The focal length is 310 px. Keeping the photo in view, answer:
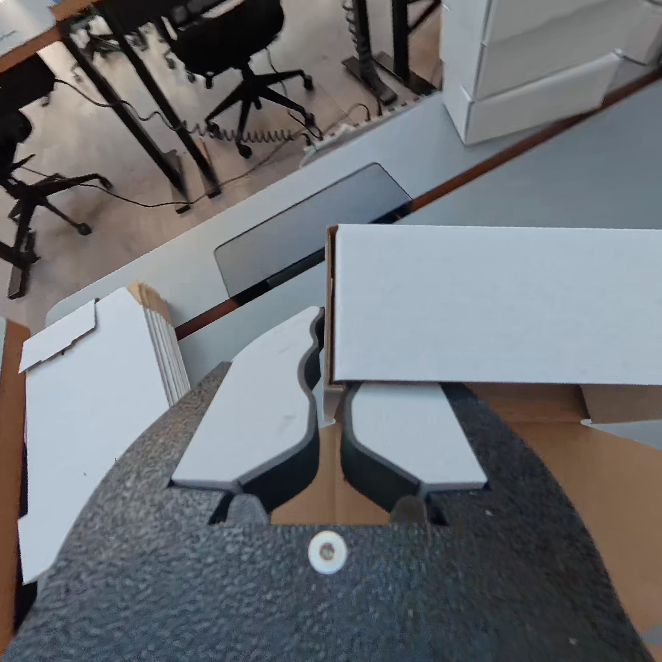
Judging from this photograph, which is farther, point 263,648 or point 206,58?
point 206,58

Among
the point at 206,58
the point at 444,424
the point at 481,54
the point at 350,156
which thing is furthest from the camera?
the point at 206,58

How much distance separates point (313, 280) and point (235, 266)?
4.53 inches

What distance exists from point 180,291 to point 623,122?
56.5 centimetres

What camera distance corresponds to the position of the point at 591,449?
15.6cm

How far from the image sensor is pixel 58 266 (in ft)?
5.805

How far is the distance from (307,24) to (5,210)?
8.242ft

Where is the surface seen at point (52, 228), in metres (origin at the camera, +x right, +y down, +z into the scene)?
(-1.715, -0.632, 1.954)

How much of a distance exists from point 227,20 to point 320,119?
1.889 feet

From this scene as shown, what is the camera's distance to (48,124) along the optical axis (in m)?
2.689

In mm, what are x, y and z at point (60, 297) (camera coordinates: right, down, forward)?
(-1414, -172, 1648)

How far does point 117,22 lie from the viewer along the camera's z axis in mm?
1070

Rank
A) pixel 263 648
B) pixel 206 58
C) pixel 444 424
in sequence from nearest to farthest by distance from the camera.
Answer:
pixel 263 648 < pixel 444 424 < pixel 206 58

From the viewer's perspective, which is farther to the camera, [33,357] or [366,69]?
[366,69]

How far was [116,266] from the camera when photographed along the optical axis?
1.646m

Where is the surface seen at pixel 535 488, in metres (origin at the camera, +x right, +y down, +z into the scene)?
(0.040, 0.031, 0.061)

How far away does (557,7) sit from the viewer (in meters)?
0.292

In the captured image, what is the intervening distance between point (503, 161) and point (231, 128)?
2042mm

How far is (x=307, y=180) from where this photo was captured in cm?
45.5

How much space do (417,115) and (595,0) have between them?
7.99 inches

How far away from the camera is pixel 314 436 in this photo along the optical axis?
0.239ft

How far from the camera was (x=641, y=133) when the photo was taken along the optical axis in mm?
349
